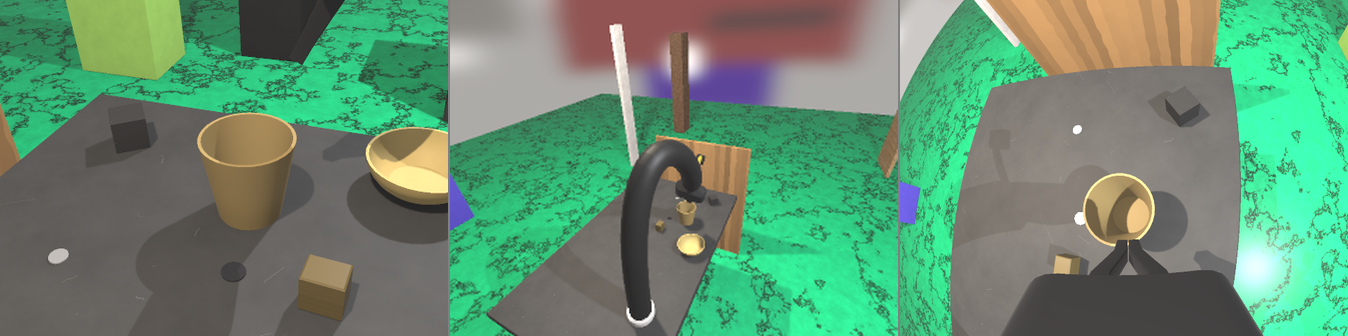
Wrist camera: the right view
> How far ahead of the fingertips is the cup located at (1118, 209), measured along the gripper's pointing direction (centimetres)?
about 15.9 centimetres
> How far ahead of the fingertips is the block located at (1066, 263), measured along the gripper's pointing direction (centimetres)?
about 10.5 centimetres
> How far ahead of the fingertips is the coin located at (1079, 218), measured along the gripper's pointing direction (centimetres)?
about 16.7 centimetres
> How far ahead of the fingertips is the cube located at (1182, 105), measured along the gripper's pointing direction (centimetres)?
about 17.3 centimetres
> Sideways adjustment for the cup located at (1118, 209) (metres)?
0.013 metres to the left
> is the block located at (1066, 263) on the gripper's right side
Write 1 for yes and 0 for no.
0
